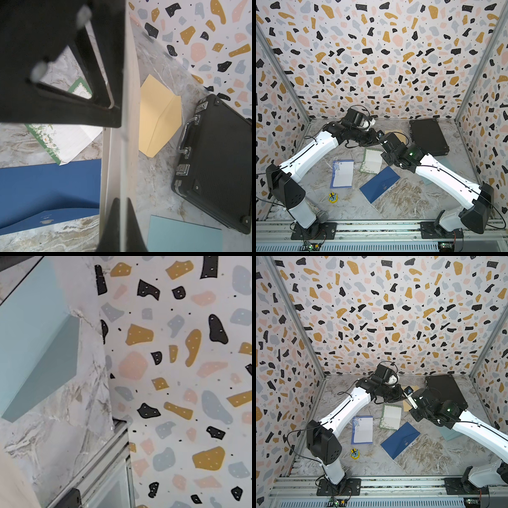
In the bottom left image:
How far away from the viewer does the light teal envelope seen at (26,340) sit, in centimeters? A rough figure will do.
Somewhere near 47 centimeters.

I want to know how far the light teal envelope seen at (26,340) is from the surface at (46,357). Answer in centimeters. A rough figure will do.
My estimate is 4 centimeters.

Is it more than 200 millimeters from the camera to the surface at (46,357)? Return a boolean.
true

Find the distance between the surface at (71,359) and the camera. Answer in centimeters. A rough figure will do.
51 centimeters or so.

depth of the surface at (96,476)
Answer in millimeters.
Roughly 686 millimeters.

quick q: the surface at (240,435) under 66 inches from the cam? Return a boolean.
true

